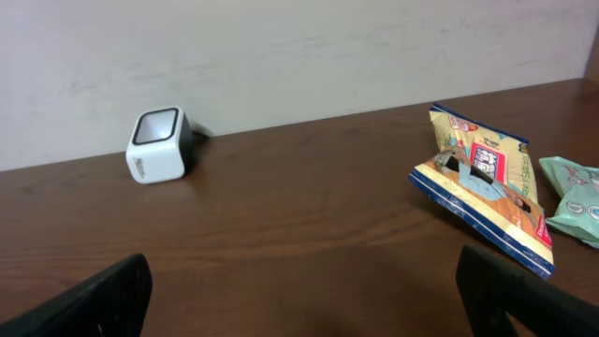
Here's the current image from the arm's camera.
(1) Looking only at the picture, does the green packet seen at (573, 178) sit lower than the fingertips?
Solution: Nope
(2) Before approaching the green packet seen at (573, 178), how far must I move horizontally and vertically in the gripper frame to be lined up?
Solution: Right by 27.5cm, down by 6.4cm
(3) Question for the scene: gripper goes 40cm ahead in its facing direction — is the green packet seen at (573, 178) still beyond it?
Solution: Nope
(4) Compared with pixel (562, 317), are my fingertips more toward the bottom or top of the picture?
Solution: Top
